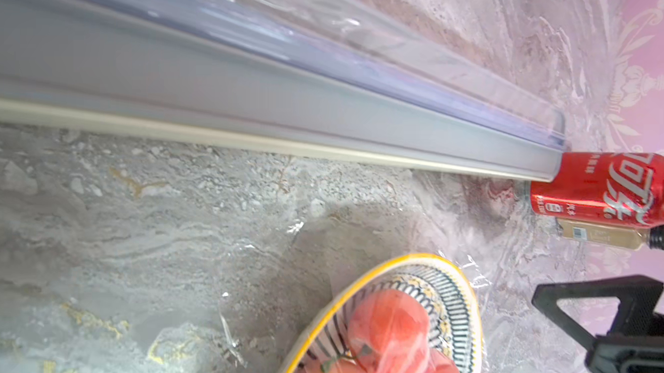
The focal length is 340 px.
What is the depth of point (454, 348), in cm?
26.0
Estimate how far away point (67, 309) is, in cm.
12.5
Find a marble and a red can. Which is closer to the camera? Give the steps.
Marble: pixel (85, 273), depth ≈ 12.7 cm
Red can: pixel (604, 187), depth ≈ 31.1 cm
Depths: 12.7 < 31.1
Closer: marble
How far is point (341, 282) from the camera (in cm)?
21.2
